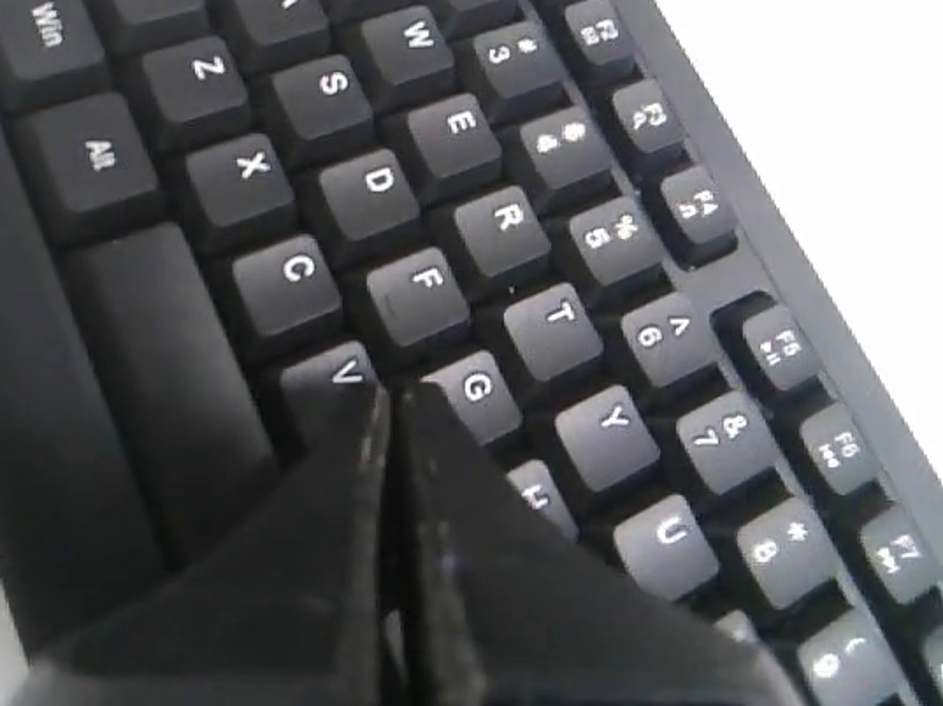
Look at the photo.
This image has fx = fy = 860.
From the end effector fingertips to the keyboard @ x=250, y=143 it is 2 in.
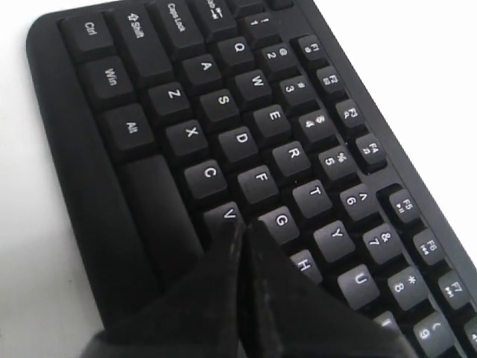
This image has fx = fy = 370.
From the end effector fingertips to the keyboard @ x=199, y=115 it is 3 in.
